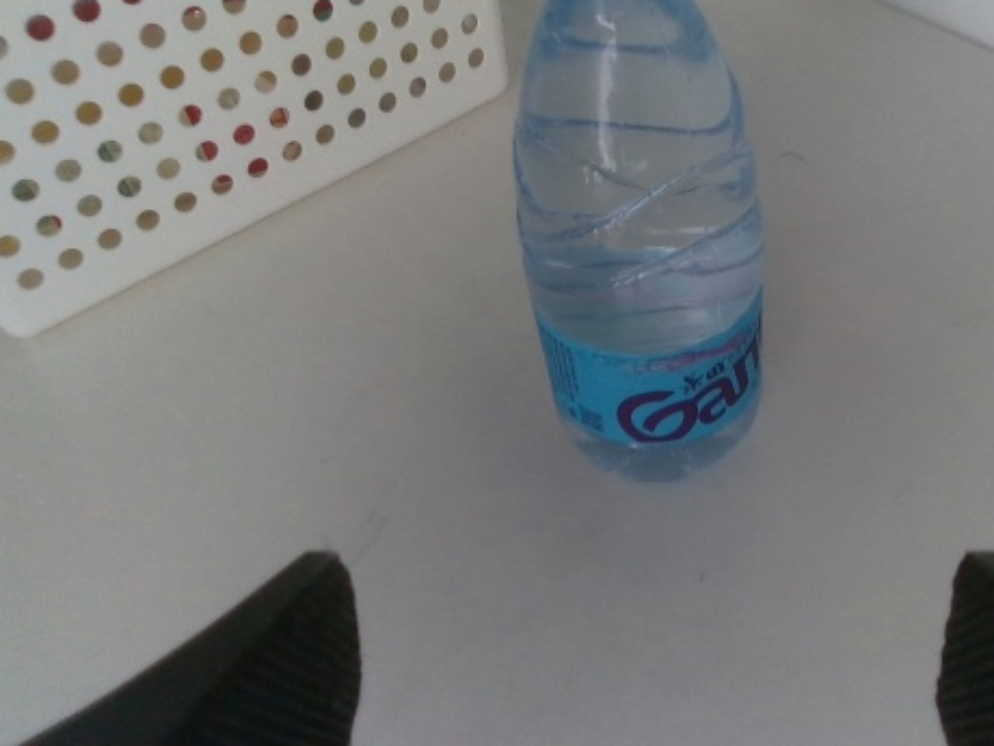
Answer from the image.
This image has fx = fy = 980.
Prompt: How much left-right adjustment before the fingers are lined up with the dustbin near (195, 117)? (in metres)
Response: 0.160 metres to the left

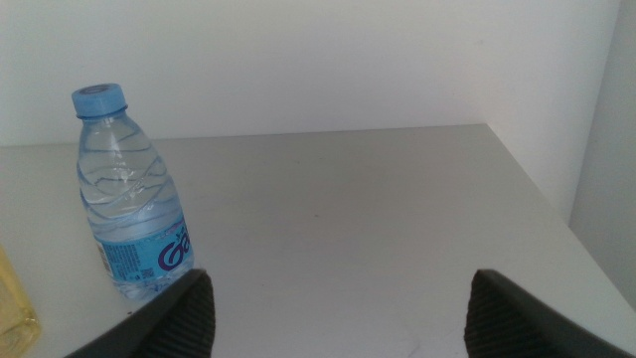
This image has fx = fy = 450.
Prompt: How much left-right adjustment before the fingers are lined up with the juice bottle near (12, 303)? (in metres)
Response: 0.230 metres to the left

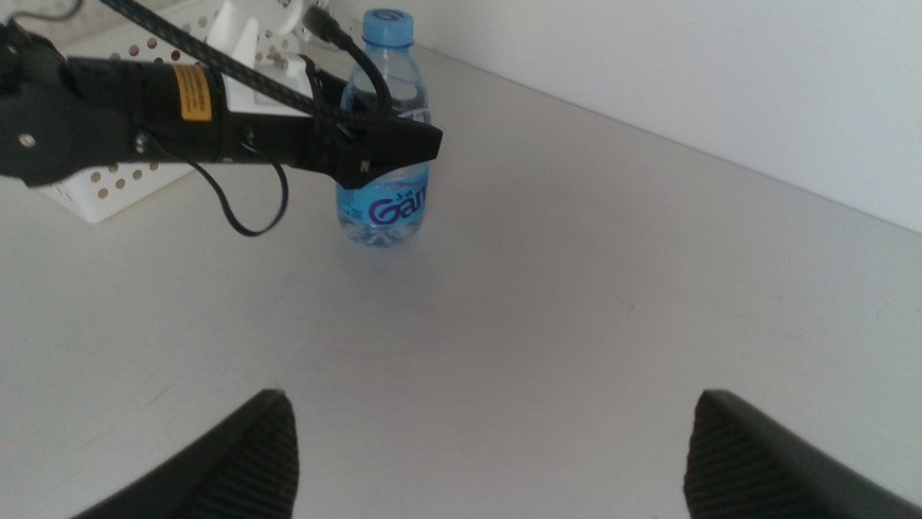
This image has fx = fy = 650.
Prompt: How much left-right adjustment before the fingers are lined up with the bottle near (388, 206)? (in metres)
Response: 0.061 metres to the left

